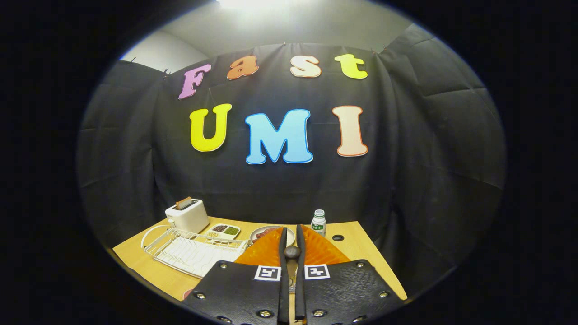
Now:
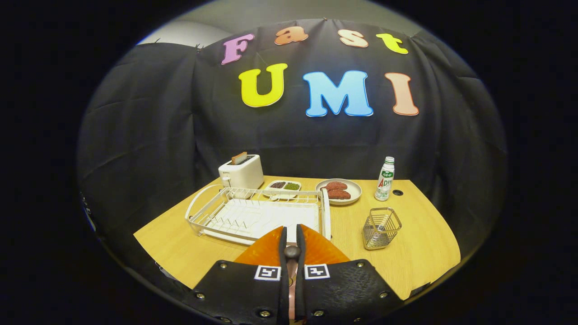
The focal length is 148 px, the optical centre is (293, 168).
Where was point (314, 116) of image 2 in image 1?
[253, 163]
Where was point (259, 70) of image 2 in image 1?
[207, 110]
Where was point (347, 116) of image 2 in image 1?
[285, 163]
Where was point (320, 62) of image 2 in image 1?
[265, 101]
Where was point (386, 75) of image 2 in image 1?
[334, 110]
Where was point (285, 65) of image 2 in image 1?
[230, 105]
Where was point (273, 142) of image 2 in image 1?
[216, 188]
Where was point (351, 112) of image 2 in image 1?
[289, 159]
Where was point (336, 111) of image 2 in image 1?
[274, 158]
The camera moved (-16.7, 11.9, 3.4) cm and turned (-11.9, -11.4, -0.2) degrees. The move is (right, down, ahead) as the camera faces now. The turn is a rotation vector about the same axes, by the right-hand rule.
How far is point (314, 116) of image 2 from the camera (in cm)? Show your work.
In image 1: (253, 163)
Lens distortion: too large to triangulate
Depth by eye ≈ 71.0 cm
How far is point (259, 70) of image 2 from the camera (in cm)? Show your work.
In image 1: (207, 110)
Lens distortion: too large to triangulate
Depth by eye ≈ 66.9 cm
